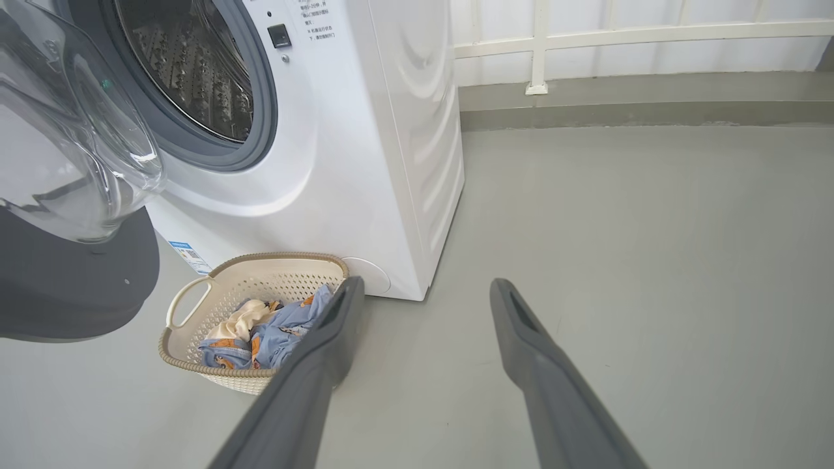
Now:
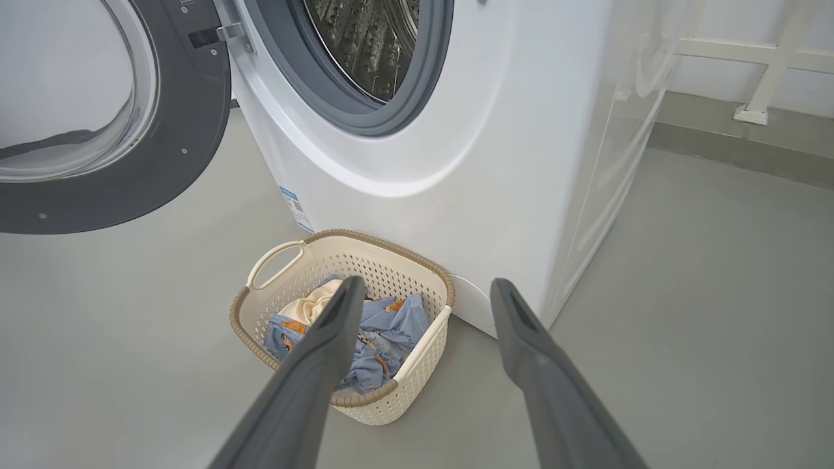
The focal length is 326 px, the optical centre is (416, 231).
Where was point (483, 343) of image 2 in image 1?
[386, 306]
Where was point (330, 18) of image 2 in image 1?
[175, 84]
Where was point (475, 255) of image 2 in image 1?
[351, 235]
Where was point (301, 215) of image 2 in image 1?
[199, 261]
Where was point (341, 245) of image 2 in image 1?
[245, 270]
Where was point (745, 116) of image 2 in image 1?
[532, 90]
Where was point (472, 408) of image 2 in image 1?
[389, 352]
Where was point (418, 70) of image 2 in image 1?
[261, 113]
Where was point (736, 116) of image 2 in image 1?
[527, 92]
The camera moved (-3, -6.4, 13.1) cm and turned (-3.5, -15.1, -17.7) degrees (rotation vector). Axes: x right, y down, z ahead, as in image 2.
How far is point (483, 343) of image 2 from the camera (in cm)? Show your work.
Same point in image 1: (386, 306)
Lens distortion: small
With the camera's turn undone = (386, 306) rotated by (3.5, 15.1, 17.7) degrees = (453, 286)
Disparity in y = 286 - 343 = -57 px
Pixels from centre = 286 - 231 = 55 px
Depth = (focal length · move down - pixels from centre · move ahead) / disparity = (326 · (-6.4) - 55 · 13.1) / (-57) = (-2086.4 - 720.5) / (-57) = -2806.9 / (-57) = 49.2 cm
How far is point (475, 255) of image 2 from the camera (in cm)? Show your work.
Same point in image 1: (351, 235)
Lens distortion: small
With the camera's turn undone = (351, 235) rotated by (3.5, 15.1, 17.7) degrees = (441, 209)
Disparity in y = 209 - 255 = -46 px
Pixels from centre = 209 - 231 = -22 px
Depth = (focal length · move down - pixels from centre · move ahead) / disparity = (326 · (-6.4) - (-22) · 13.1) / (-46) = (-2086.4 - (-288.2)) / (-46) = -1798.2 / (-46) = 39.1 cm
